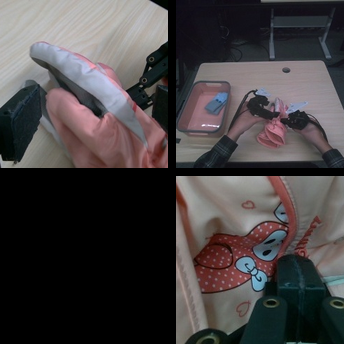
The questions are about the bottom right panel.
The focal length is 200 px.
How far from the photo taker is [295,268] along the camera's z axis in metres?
0.086

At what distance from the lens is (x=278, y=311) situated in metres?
0.066

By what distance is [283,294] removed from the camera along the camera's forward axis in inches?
2.97

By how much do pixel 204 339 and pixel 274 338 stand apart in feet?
0.068

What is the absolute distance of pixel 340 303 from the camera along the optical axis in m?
0.068

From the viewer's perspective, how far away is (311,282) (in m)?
0.076

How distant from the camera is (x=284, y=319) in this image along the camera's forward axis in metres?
0.062

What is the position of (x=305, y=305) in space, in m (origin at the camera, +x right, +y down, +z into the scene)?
(0.018, 0.017, 0.076)

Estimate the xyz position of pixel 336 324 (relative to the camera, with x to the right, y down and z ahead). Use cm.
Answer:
(2.3, 2.0, 5.9)

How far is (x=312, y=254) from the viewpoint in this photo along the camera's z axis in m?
0.098

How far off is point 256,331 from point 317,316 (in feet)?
0.098

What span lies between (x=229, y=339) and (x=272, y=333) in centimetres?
1.3

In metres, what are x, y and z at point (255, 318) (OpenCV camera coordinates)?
(-0.001, 0.019, 0.063)

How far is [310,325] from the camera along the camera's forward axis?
7.8 centimetres

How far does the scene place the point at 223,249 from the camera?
3.31 inches
